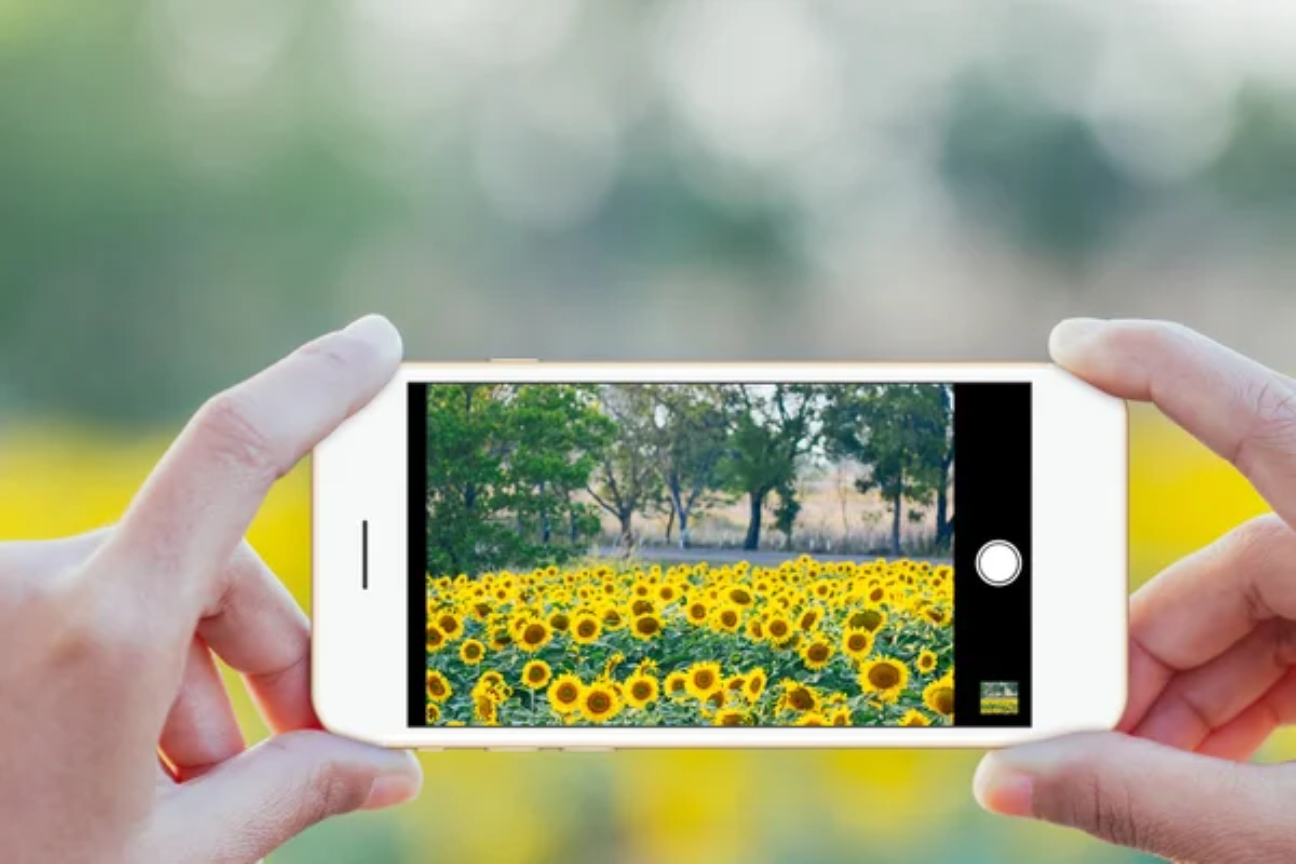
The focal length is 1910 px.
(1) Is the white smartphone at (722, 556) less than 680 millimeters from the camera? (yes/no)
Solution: yes
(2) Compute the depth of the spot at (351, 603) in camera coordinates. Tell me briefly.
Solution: 316 millimeters.
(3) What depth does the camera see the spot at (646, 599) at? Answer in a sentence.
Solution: It's roughly 340 millimeters from the lens.
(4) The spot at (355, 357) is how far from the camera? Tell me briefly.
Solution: 297 millimeters or so.
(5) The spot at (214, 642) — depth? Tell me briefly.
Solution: 313 millimeters, roughly.
